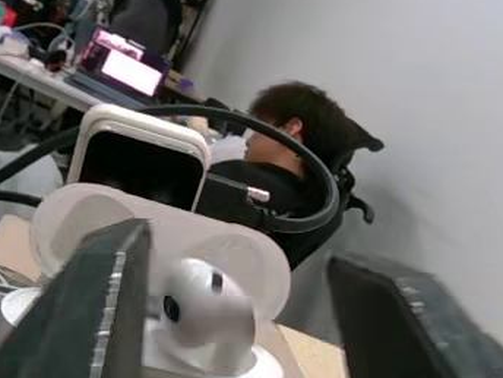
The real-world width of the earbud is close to 20mm.
